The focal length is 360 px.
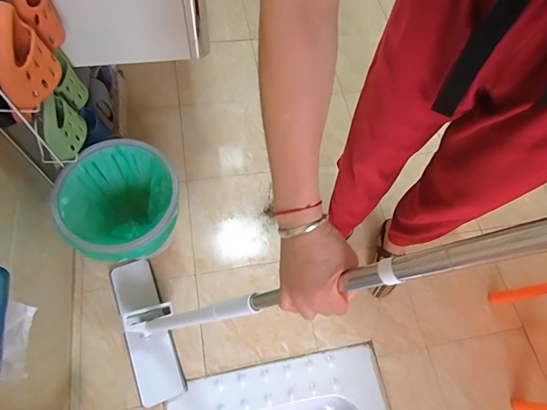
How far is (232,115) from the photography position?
1224mm

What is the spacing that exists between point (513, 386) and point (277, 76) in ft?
3.553

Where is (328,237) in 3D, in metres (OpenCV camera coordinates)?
(0.057, 0.034, 0.370)

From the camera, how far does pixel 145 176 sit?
94.3 cm

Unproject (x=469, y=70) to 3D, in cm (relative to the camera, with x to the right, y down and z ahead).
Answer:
(24.2, -16.6, 43.8)

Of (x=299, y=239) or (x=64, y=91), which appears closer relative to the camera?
(x=299, y=239)

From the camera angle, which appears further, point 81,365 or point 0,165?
point 81,365

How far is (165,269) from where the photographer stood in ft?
3.237

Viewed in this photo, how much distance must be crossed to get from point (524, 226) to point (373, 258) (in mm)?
840

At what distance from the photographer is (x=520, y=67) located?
44.5 cm

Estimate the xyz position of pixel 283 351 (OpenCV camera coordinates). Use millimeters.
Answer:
(26, 390, 946)

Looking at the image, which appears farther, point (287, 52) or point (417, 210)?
point (417, 210)

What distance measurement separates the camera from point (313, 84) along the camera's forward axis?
0.327 metres

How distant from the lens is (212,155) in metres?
1.163

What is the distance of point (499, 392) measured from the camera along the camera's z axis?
0.947 metres

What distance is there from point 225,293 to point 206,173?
1.287ft

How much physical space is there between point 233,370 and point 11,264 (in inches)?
22.15

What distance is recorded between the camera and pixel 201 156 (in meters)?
1.166

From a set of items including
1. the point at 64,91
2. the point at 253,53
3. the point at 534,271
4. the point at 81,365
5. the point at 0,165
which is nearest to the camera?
the point at 0,165

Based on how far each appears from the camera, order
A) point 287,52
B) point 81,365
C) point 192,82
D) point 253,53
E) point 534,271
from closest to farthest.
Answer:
point 287,52 → point 81,365 → point 534,271 → point 192,82 → point 253,53

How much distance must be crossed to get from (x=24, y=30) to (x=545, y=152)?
83.3 centimetres

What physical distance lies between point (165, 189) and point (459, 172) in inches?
24.97

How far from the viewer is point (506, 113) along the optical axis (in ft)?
1.649
